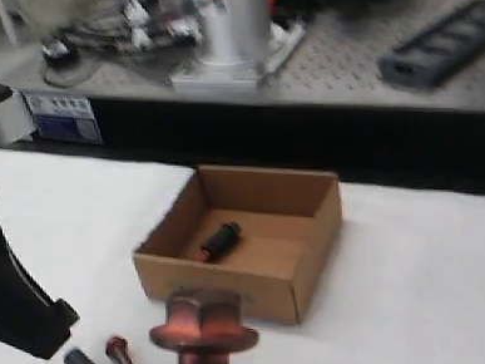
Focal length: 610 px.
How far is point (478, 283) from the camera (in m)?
0.49
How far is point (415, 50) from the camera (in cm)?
66.0
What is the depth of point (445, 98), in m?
0.61
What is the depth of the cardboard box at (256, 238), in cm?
57.0
